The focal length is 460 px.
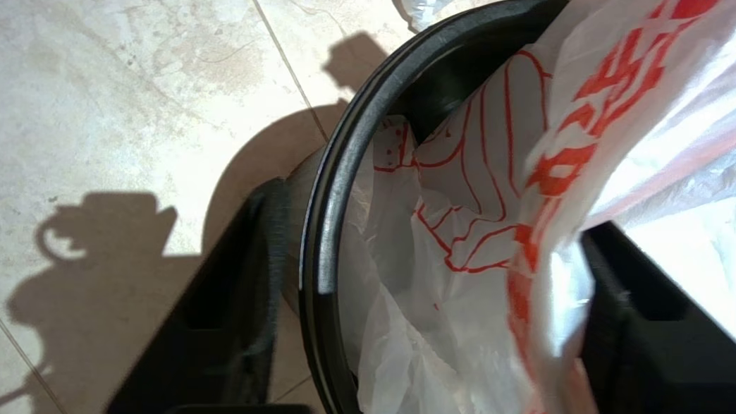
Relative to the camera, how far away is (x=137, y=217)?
39.3cm

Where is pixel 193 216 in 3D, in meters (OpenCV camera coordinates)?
(-0.157, 0.009, 0.410)

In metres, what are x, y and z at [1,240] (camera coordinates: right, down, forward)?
(-0.286, 0.026, 0.355)

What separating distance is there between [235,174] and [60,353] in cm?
20.4

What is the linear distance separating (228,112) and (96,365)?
0.244 metres

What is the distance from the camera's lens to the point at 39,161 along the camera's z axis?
36.6 cm

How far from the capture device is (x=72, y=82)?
0.375m

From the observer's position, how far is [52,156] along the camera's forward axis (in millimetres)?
369

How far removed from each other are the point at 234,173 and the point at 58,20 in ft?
0.607

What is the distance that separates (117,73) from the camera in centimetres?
38.8

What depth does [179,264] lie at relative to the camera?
0.405 m

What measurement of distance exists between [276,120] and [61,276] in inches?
8.80

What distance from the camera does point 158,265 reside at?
0.399m

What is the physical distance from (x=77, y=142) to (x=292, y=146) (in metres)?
0.180

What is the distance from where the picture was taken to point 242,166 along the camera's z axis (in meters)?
0.427

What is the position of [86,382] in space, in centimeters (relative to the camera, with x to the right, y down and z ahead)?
(-23.3, 14.5, 37.5)

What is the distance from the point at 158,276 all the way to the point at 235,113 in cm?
16.0

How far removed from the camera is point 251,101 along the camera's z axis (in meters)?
0.430
